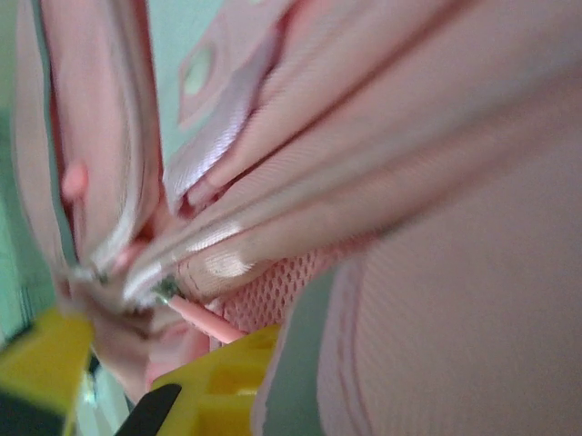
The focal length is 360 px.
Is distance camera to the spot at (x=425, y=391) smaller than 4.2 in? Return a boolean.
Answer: True
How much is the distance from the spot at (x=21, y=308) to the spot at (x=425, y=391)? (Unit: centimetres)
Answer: 40.7 cm.
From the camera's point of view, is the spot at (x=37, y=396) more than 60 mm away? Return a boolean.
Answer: True
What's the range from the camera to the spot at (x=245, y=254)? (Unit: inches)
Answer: 4.3 in.
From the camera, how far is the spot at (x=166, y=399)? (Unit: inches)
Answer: 2.4 in.
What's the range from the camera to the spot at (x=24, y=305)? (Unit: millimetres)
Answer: 340 mm.
